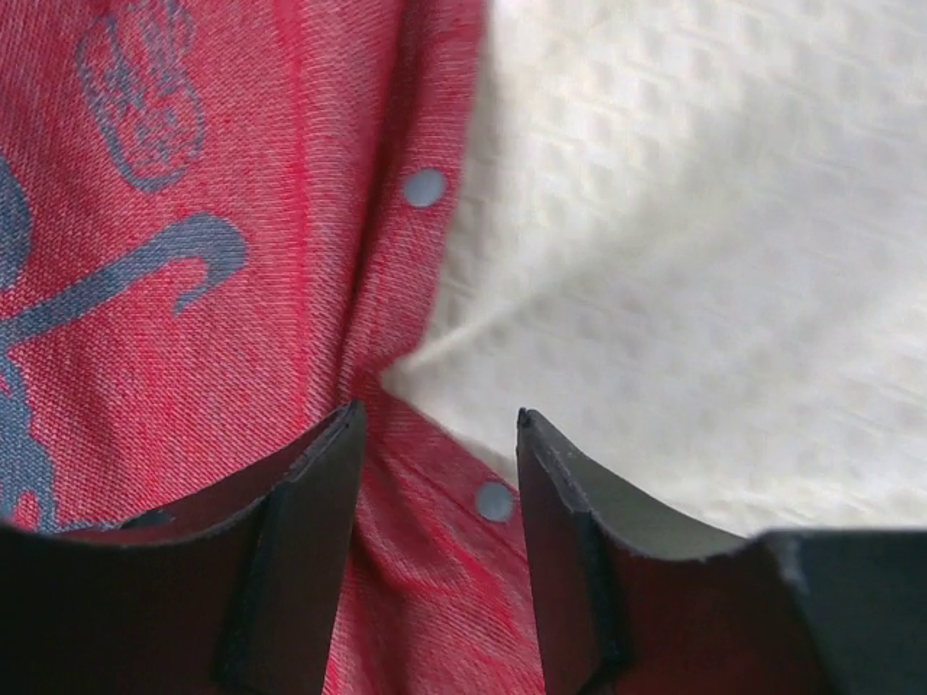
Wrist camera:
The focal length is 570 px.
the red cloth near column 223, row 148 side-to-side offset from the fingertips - 2.6 inches to the left
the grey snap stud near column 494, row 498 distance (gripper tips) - 1.7 inches
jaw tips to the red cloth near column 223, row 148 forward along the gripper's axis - 2.8 inches
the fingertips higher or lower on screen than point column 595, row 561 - higher
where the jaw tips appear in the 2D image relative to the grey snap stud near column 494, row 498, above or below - above
